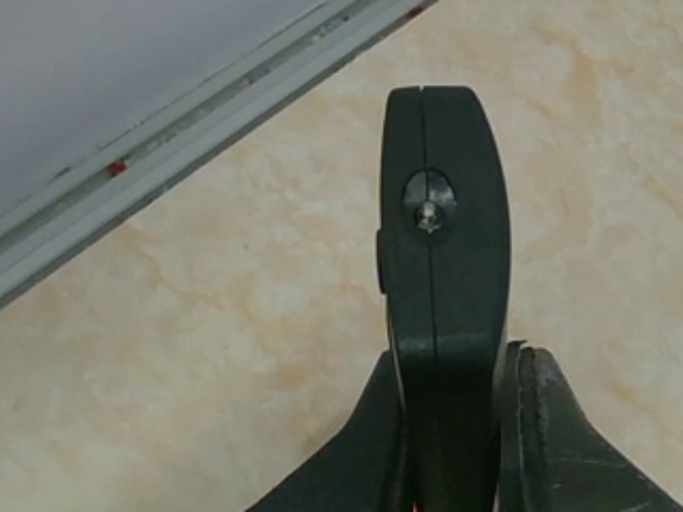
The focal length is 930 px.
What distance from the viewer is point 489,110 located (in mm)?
555

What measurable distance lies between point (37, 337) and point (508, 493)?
376mm

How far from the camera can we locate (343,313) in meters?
0.482

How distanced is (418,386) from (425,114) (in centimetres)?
3.0

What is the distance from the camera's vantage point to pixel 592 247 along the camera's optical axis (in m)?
0.526

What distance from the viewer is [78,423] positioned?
438 millimetres

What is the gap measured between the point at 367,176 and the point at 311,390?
12.8cm

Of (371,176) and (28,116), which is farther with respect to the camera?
(371,176)

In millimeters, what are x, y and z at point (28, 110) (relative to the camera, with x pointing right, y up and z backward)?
(-147, 70, -468)

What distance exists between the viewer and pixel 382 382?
0.439ft

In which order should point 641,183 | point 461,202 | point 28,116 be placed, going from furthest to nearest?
point 641,183 > point 28,116 > point 461,202

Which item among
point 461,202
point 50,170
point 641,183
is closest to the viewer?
point 461,202

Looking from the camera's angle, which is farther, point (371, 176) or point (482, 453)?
point (371, 176)

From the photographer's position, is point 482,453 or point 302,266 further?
point 302,266

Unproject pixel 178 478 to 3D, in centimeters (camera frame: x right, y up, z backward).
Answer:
(-7.2, -10.1, -43.5)

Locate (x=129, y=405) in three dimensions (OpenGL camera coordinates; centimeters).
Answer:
(-9.6, -6.9, -44.5)

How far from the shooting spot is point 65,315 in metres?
0.458

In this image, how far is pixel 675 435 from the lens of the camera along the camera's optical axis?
485mm

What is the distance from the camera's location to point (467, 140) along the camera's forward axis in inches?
3.97

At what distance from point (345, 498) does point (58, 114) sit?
431 mm

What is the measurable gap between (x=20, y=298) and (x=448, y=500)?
15.07 inches

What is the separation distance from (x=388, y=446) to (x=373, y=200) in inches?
16.13

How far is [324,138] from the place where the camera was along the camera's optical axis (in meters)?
0.525
